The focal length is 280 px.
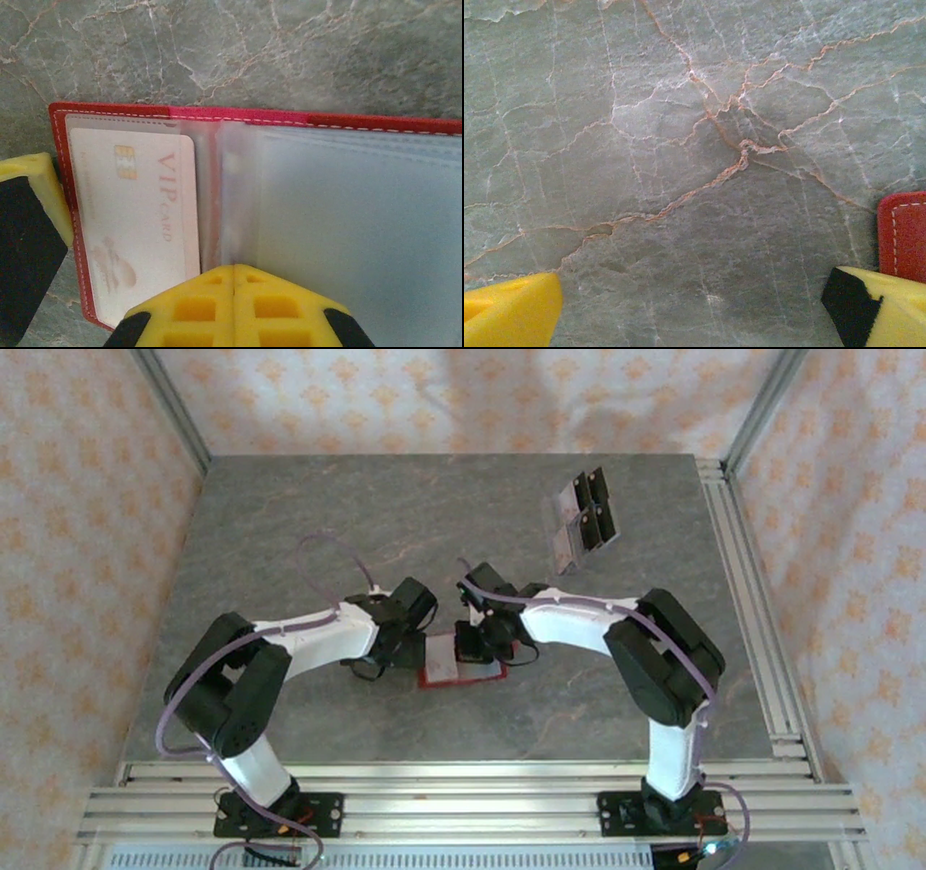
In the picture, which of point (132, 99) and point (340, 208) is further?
point (132, 99)

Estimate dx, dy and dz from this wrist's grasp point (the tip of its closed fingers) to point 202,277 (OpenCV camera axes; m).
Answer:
(-0.009, -0.005, -0.013)

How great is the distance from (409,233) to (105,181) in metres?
0.101

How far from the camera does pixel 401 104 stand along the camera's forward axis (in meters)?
0.064

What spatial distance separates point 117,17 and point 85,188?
0.065 metres

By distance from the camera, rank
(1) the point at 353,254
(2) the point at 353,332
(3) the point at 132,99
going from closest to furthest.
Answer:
1. (2) the point at 353,332
2. (1) the point at 353,254
3. (3) the point at 132,99

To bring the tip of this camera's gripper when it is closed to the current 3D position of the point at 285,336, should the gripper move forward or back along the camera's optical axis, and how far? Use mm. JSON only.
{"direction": "back", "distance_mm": 35}

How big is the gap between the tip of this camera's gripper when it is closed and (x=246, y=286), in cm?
2.0

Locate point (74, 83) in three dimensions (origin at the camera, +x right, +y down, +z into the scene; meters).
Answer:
(-0.061, -0.034, 0.107)

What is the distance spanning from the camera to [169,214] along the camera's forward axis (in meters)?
0.098

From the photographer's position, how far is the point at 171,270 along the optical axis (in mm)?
105

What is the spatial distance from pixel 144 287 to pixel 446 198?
0.351 feet

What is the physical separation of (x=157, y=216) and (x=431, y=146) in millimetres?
84

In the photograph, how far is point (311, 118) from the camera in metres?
0.072

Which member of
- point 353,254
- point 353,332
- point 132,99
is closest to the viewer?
point 353,332

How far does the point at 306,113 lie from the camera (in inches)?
2.87

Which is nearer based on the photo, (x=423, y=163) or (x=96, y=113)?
(x=423, y=163)

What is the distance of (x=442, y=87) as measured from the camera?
0.198ft

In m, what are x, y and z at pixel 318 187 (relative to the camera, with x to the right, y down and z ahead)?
(0.023, 0.004, 0.075)

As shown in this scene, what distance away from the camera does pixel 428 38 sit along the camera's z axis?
0.059 metres

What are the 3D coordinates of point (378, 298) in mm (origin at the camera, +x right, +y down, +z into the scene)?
(39, 35, 76)

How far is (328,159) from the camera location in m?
0.072

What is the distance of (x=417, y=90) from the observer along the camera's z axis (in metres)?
0.062

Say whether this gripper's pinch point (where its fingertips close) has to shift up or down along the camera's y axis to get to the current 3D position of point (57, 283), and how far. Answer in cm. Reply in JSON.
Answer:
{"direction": "down", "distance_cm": 2.7}

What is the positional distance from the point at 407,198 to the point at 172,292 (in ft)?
0.204

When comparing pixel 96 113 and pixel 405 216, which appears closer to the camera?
pixel 405 216
